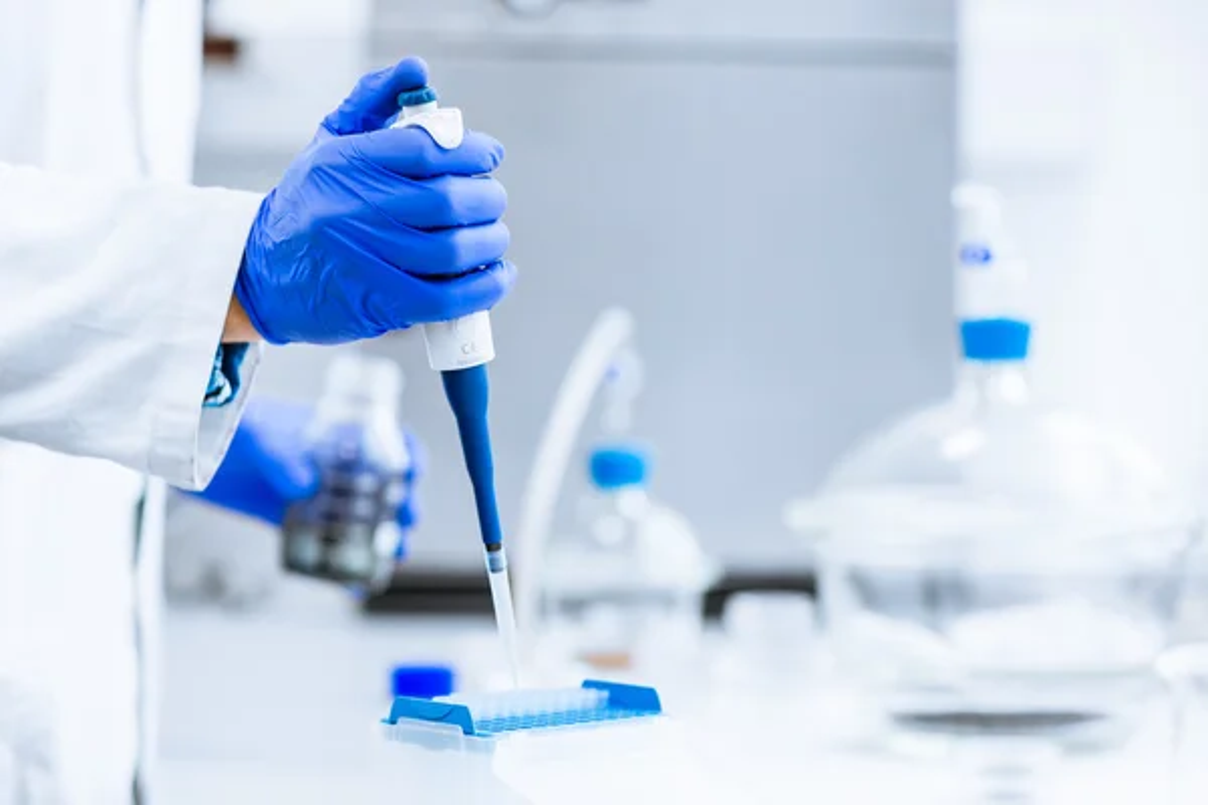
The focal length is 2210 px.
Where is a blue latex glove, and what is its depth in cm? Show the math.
Location: (377, 226)
Endpoints: (252, 323), (494, 139)
Apparent span = √((494 - 252)² + (323 - 139)²) = 304 px
True span ≈ 13.5 cm
Depth = focal length · true span / apparent span = 2210 · 13.5 / 304 = 98.1 cm
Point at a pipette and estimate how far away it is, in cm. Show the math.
Location: (470, 385)
Endpoints: (425, 87), (514, 683)
Apparent span = √((514 - 425)² + (683 - 87)²) = 603 px
True span ≈ 27.5 cm
Depth = focal length · true span / apparent span = 2210 · 27.5 / 603 = 100.8 cm
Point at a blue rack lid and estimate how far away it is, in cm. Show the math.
Location: (532, 719)
Endpoints: (385, 719), (661, 703)
Apparent span = √((661 - 385)² + (719 - 703)²) = 276 px
True span ≈ 12.5 cm
Depth = focal length · true span / apparent span = 2210 · 12.5 / 276 = 100.1 cm
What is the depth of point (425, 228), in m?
0.983
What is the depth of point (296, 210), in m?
0.993
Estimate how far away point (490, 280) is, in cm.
99.6
